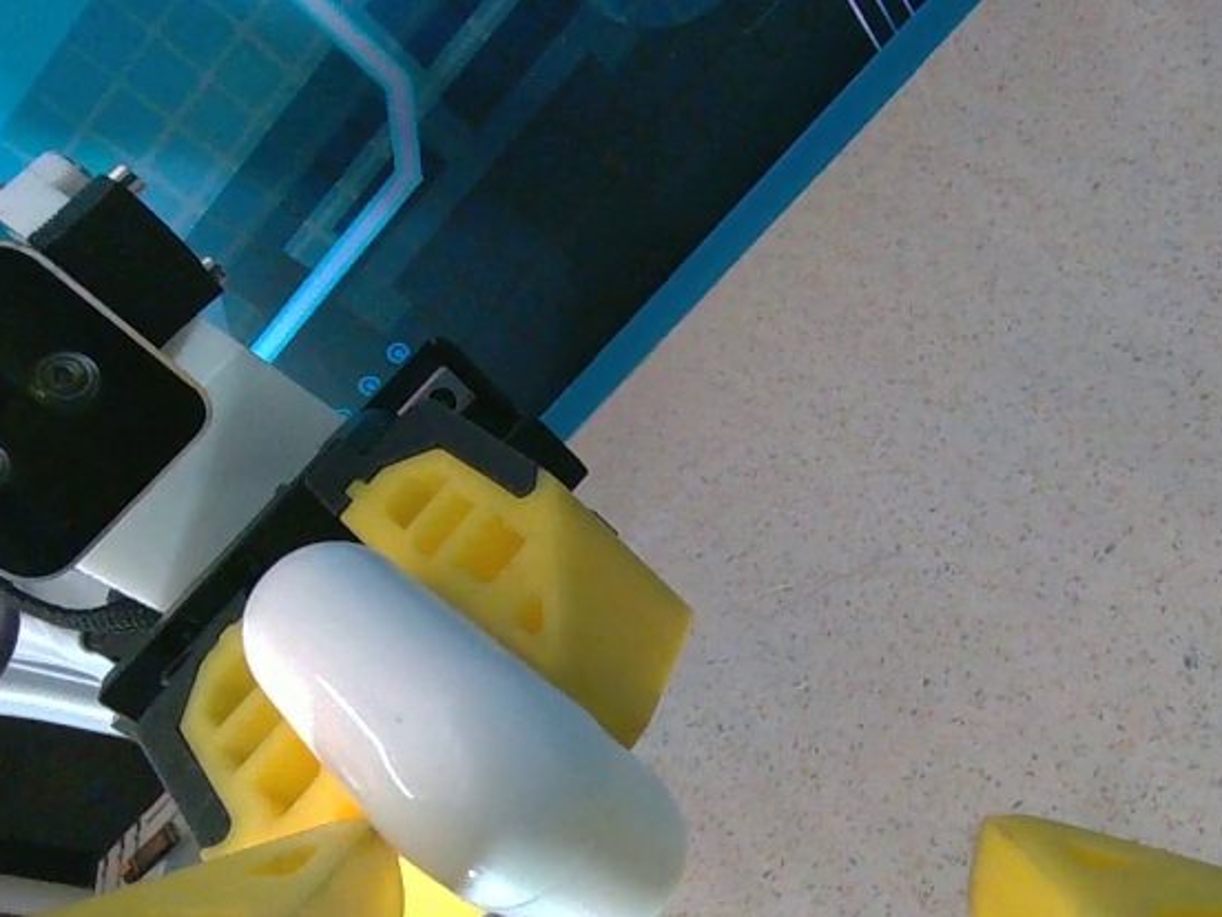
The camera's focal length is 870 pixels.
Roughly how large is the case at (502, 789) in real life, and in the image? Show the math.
True size ≈ 5.8 cm
Endpoints: (251, 596), (660, 910)
Size in the image = √((660 - 251)² + (910 - 596)²) = 516 px
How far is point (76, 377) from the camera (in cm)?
14.0
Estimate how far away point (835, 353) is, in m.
0.573
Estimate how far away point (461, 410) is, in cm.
17.6
